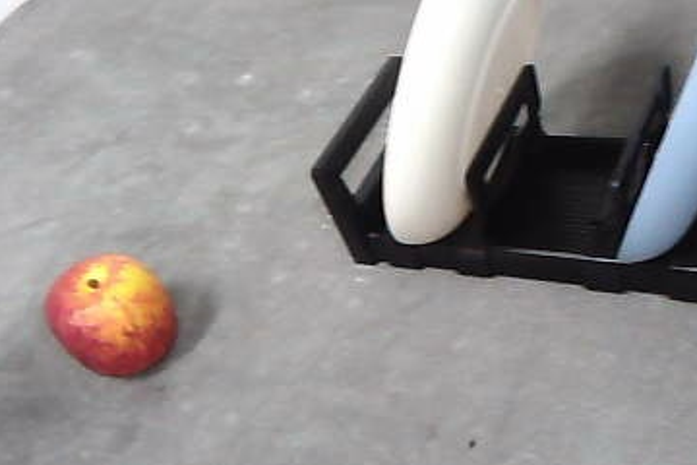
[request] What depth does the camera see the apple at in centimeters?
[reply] 52.3
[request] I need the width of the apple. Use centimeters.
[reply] 7.9
